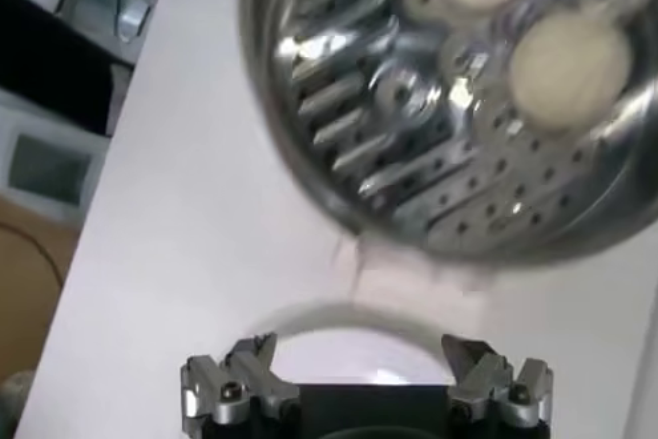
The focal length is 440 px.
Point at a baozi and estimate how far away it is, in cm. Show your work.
Position in the image: (570, 71)
Opposite edges: (527, 32), (609, 106)
Apparent size = √((609 − 527)² + (106 − 32)²) = 110 px
Physical size ≈ 7.3 cm
Depth = focal length × physical size / apparent size = 440 × 7.3 / 110 = 29.2 cm
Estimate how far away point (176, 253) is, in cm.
45.0
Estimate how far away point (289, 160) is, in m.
0.24
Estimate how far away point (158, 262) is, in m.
0.45
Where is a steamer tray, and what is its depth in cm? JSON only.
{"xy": [441, 180], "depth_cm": 31.2}
